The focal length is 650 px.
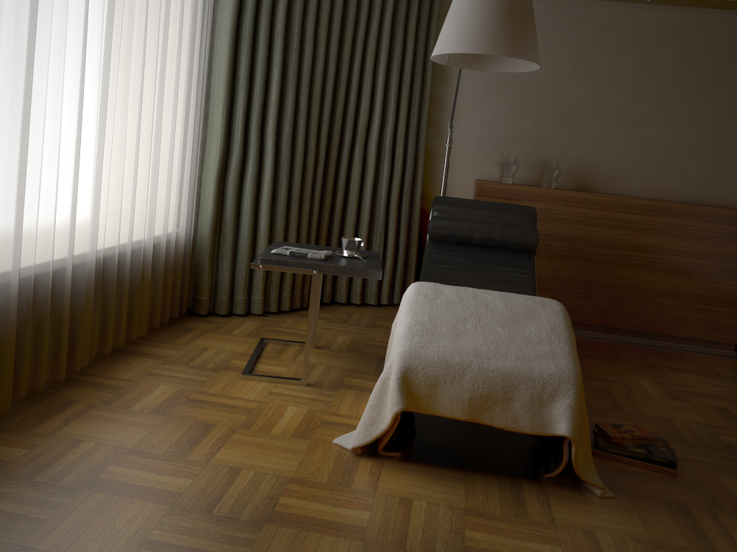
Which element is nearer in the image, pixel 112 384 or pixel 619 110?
pixel 112 384

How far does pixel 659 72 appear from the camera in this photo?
420 centimetres

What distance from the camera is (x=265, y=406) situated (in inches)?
99.4

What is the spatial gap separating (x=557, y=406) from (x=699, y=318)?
242 centimetres

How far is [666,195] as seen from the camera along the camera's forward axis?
4.33 metres

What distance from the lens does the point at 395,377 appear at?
6.97 feet

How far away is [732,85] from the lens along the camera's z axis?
13.6ft

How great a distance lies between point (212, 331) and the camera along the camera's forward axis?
133 inches

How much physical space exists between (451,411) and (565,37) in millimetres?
3129

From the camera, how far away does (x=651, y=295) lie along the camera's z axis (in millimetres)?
4026

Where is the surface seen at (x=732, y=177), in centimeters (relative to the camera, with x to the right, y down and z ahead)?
(241, -65, 425)

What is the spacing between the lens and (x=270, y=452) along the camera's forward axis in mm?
2164

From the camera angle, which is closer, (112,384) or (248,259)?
(112,384)

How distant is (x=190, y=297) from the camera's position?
3.61 m

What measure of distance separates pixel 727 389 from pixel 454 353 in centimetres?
198

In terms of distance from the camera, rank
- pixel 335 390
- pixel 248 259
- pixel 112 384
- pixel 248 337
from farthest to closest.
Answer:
pixel 248 259 → pixel 248 337 → pixel 335 390 → pixel 112 384

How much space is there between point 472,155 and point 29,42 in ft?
10.1

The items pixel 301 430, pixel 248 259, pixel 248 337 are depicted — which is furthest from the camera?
pixel 248 259

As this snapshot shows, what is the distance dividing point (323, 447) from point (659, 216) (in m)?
2.73

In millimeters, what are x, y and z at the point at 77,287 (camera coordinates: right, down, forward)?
(-1101, 40, 2473)

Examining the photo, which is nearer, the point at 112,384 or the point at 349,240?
the point at 112,384

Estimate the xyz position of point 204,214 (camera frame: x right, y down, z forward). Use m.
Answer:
(-0.89, -0.33, 3.51)

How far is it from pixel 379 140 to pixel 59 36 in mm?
2296
